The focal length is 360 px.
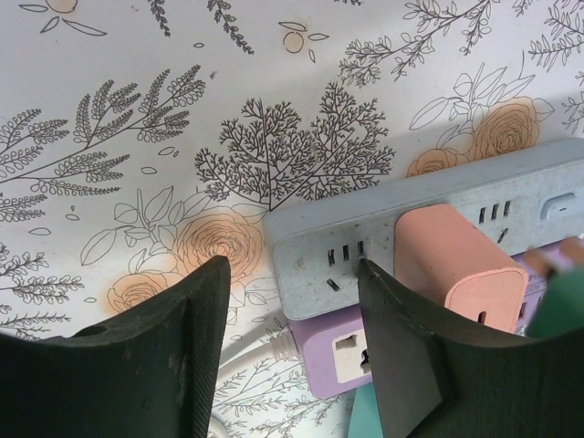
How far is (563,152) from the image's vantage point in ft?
0.532

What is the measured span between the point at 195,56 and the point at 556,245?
188 millimetres

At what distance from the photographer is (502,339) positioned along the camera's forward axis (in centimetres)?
6.5

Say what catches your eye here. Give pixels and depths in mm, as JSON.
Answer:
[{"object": "grey-blue power strip", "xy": [365, 233], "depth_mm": 143}]

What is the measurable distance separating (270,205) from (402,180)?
0.061 metres

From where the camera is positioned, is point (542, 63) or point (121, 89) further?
point (542, 63)

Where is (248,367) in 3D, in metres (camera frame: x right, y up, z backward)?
(-0.022, -0.083, -0.200)

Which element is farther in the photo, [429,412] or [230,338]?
[230,338]

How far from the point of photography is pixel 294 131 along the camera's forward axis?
145 millimetres

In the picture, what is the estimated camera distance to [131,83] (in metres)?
0.122

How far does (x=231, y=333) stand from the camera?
0.185m

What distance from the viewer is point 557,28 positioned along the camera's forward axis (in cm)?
15.5

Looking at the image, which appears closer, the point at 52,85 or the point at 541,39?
the point at 52,85

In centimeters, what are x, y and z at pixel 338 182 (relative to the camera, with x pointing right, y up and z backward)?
(2.3, 1.7, -16.1)

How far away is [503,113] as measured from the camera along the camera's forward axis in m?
0.168

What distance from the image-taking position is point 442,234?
12.5 cm

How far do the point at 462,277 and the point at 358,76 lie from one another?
8.6cm

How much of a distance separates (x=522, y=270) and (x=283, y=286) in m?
0.083
